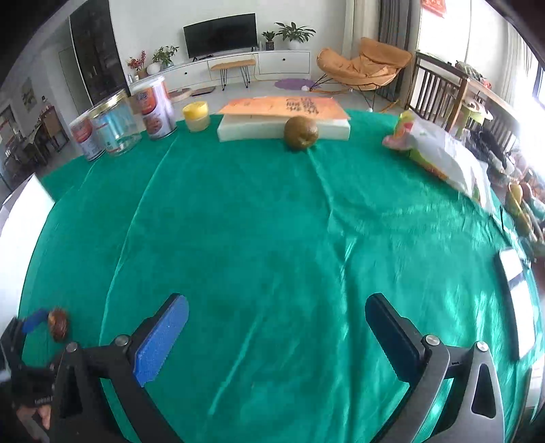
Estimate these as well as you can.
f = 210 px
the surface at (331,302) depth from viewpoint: 16.1 cm
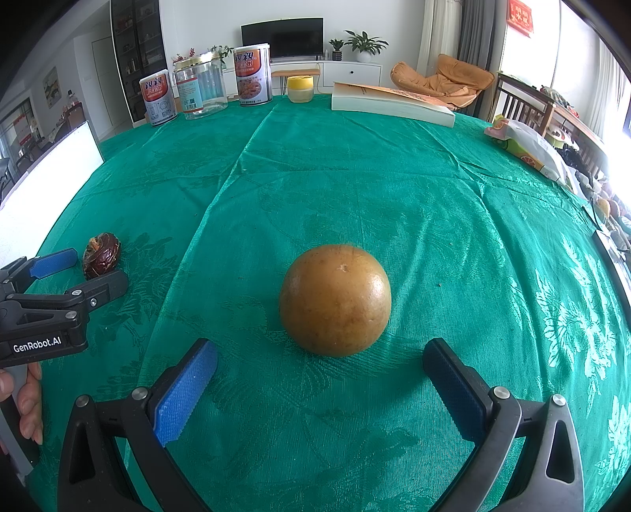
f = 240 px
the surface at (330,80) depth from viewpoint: 195.7 cm
